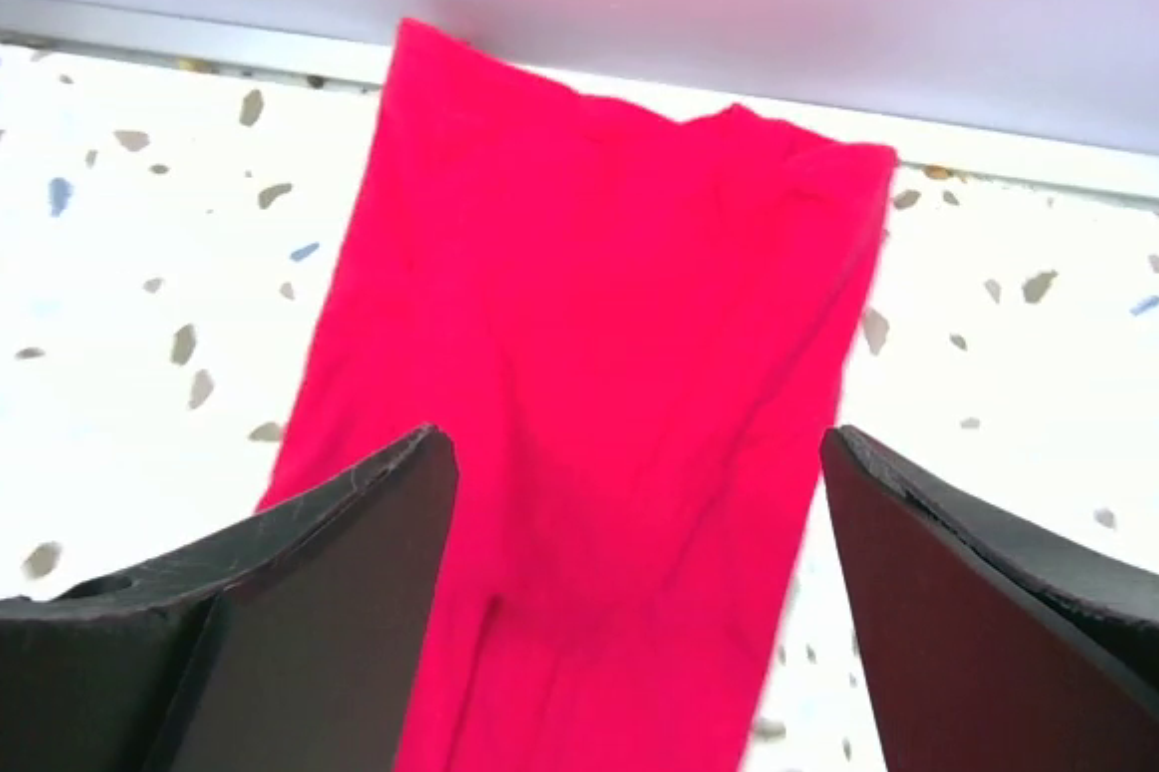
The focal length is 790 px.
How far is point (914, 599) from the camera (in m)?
0.101
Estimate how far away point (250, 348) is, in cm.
35.8
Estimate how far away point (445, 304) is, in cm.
34.5
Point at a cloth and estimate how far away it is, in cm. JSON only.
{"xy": [593, 286], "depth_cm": 34.6}
